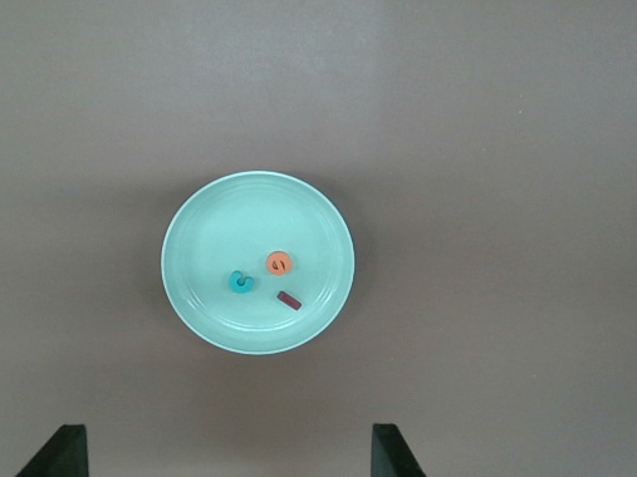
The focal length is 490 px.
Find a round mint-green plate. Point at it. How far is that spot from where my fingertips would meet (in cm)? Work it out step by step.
Where the fingertips would meet: at (230, 435), depth ~ 16.4 cm
Round mint-green plate: at (241, 217), depth ~ 50.5 cm
Ahead = object depth - fingertip depth = 50.5 - 16.4 = 34.1 cm
Right of the fingertips ~ -1.0 cm
Down from the fingertips ~ -9.7 cm
Total distance = sqrt(ahead**2 + right**2 + down**2) = sqrt(34.1**2 + (-1.0)**2 + (-9.7)**2) = 35.5 cm
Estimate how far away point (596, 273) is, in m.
0.53
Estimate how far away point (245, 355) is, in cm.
55.3
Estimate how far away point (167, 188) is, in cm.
49.9
